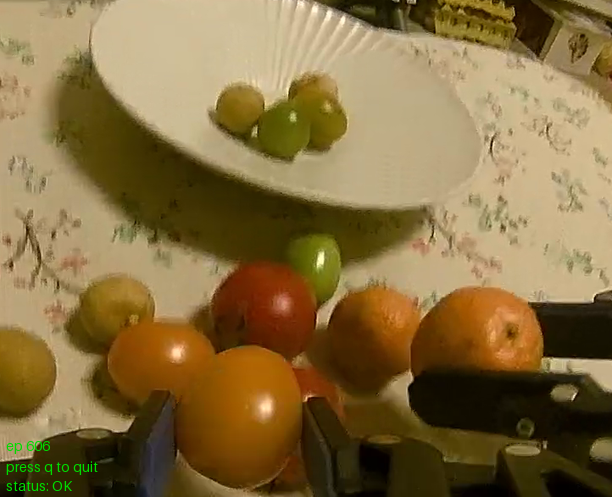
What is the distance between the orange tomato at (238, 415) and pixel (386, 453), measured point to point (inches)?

Roughly 1.9 inches.

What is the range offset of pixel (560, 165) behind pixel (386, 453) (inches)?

Roughly 12.6 inches.

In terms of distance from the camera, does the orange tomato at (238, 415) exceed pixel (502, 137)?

Nope.

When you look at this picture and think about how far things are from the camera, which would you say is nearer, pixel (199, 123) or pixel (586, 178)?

Pixel (199, 123).

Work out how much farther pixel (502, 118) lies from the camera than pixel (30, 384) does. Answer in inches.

Roughly 10.9 inches.

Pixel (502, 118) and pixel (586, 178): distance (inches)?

Roughly 3.1 inches.

